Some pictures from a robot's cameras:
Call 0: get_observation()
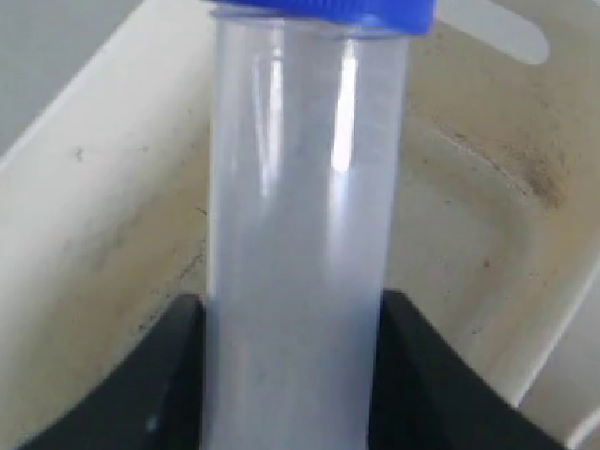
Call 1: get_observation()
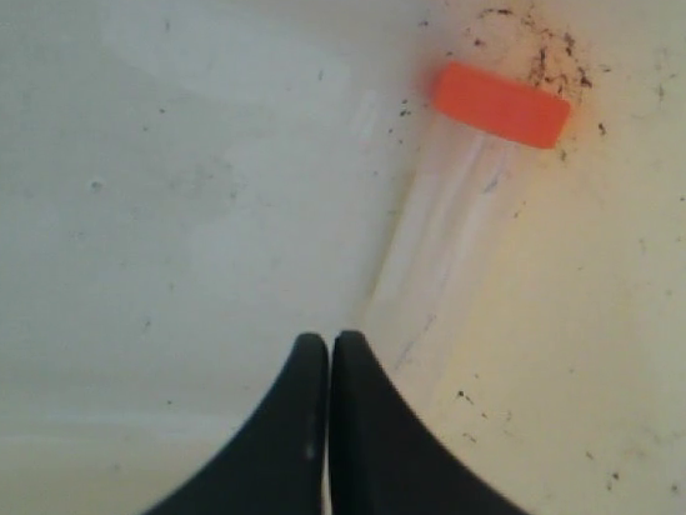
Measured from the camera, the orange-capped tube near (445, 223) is 18.7 cm away.
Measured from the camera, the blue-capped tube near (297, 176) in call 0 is 9.2 cm away.
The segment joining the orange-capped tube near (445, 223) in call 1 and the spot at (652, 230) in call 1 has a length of 5.8 cm.
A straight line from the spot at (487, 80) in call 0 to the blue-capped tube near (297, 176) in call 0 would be 21.9 cm long.
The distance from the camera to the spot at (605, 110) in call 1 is 15.5 cm.
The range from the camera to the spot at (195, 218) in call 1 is 15.8 cm.
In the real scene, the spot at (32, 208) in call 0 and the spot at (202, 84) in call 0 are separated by 8.7 cm, point to point.
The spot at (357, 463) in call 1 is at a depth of 7.7 cm.
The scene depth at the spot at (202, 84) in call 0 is 29.3 cm.
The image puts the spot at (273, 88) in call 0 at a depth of 8.9 cm.
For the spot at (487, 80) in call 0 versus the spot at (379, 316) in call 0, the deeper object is the spot at (487, 80) in call 0.
